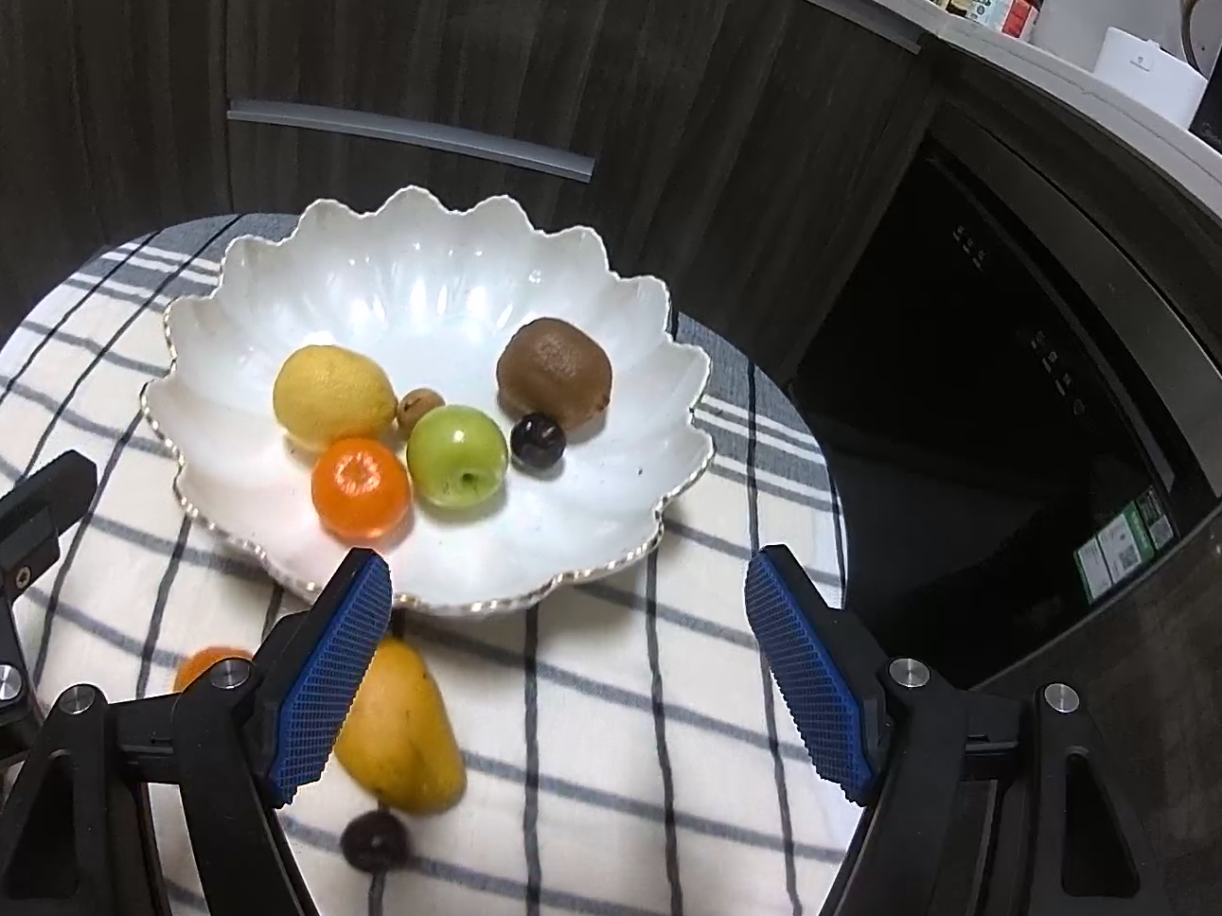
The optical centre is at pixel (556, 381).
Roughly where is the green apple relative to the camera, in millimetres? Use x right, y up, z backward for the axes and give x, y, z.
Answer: (-49, -22, -253)
